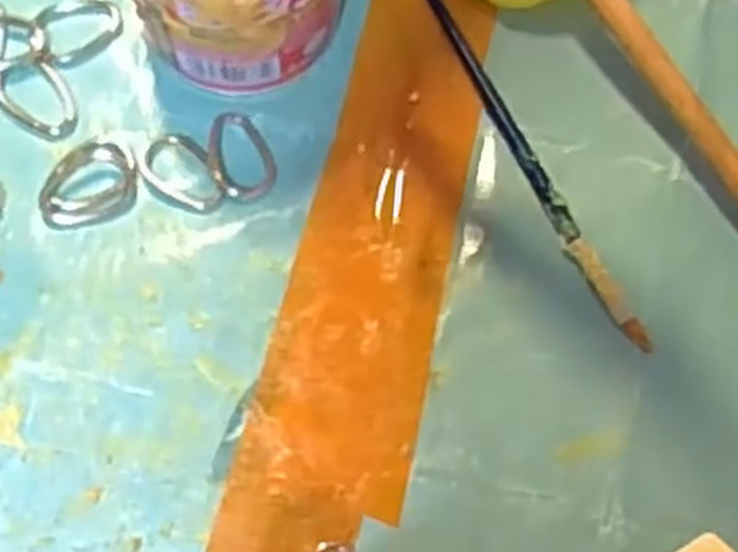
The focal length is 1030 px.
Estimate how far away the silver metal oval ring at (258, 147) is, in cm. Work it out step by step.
Endpoints: (226, 112), (255, 201)
True size ≈ 2.9 cm
Apparent size = √((255 - 226)² + (201 - 112)²) = 94 px
Depth = focal length · true size / apparent size = 1030 · 2.9 / 94 = 31.8 cm
